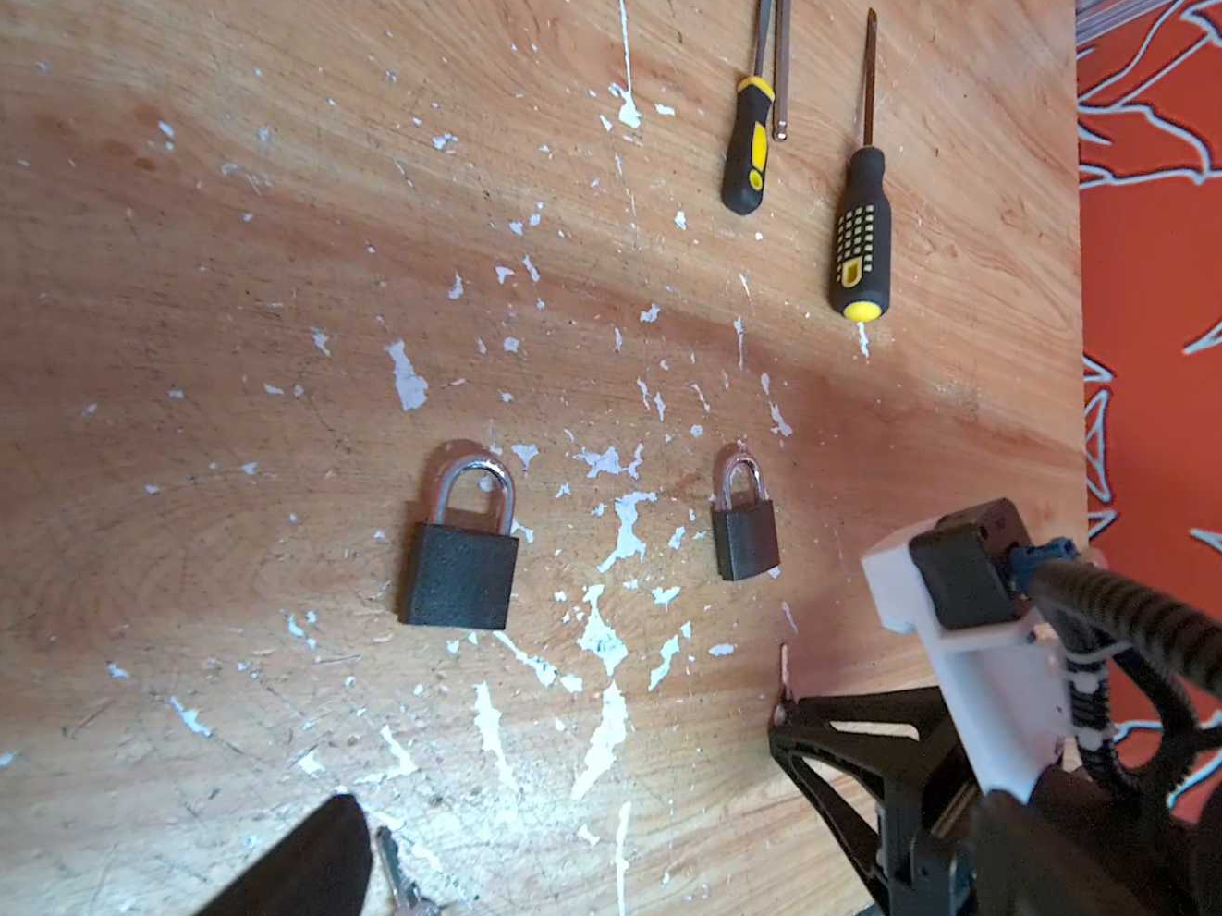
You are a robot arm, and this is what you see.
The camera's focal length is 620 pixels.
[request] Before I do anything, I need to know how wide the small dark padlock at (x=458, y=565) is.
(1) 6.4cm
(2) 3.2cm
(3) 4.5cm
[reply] 2
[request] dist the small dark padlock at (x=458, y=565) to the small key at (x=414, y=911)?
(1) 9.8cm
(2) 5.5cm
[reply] 1
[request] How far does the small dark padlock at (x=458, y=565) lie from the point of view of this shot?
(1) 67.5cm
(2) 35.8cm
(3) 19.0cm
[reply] 3
